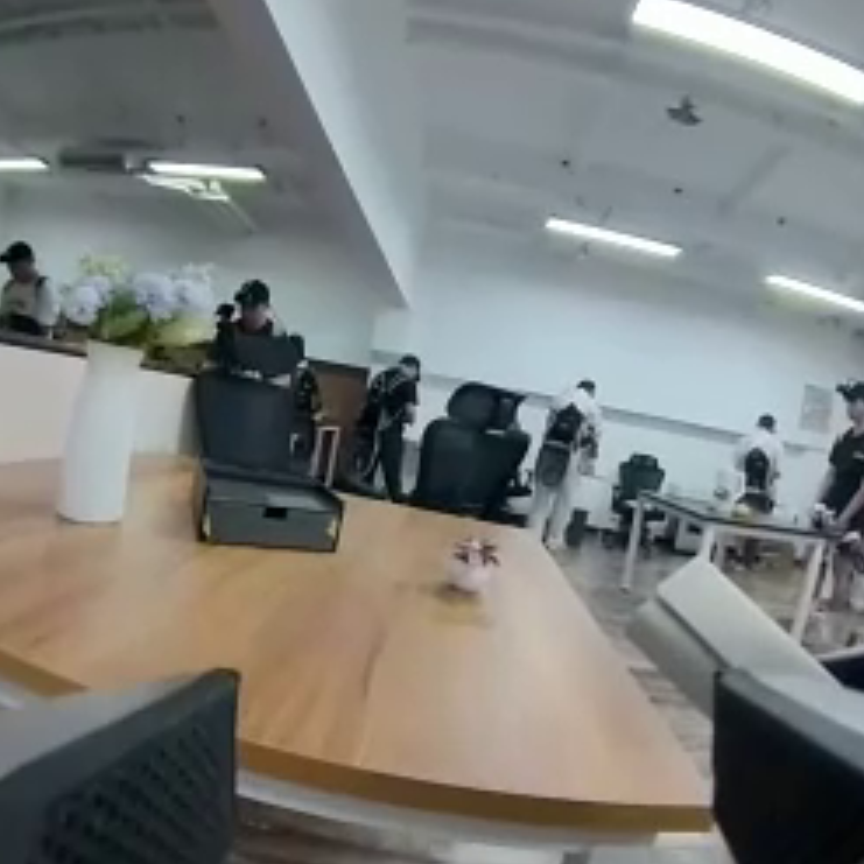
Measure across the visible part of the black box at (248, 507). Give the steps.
Actual size ~ 20.8 cm
Edges: (193, 500), (342, 520)
Apparent size = sqrt((342 - 193)**2 + (520 - 500)**2) = 150 px
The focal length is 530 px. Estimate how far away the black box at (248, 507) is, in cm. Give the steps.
Distance from the camera = focal length * actual size / apparent size = 530 * 20.8 / 150 = 73.5 cm
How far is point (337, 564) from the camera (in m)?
0.699
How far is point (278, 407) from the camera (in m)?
1.709
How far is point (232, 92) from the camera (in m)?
3.609
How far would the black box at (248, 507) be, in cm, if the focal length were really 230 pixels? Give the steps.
Distance from the camera = focal length * actual size / apparent size = 230 * 20.8 / 150 = 31.9 cm
